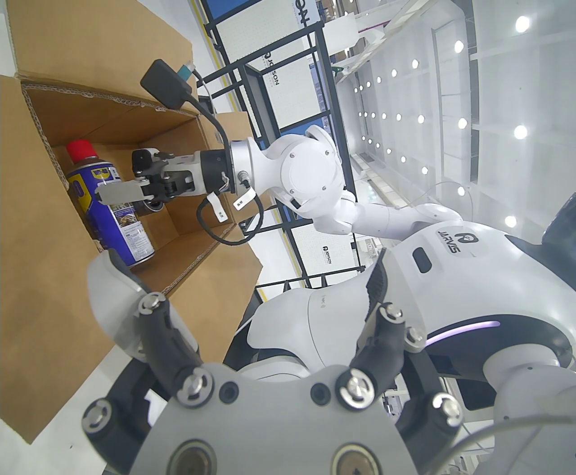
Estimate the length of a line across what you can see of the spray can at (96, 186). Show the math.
Physical size ≈ 19.5 cm
Endpoints: (75, 140), (134, 264)
Size in the image = √((134 - 75)² + (264 - 140)²) = 137 px
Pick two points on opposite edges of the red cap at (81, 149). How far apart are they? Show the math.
Physical size ≈ 3.3 cm
Endpoints: (69, 154), (92, 146)
Size in the image = √((92 - 69)² + (154 - 146)²) = 24 px
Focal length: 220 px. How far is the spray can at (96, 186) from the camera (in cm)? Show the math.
Depth = focal length × physical size / size in the image = 220 × 19.5 / 137 = 31.3 cm
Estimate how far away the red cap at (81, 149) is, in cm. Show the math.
Depth = focal length × physical size / size in the image = 220 × 3.3 / 24 = 30.2 cm
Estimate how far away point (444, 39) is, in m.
3.60
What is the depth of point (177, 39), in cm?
31.9
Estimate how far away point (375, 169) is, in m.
5.96
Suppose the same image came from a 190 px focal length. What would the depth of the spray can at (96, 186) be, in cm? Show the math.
Depth = focal length × physical size / size in the image = 190 × 19.5 / 137 = 27.0 cm
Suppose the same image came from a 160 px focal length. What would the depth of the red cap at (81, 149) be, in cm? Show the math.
Depth = focal length × physical size / size in the image = 160 × 3.3 / 24 = 22.0 cm
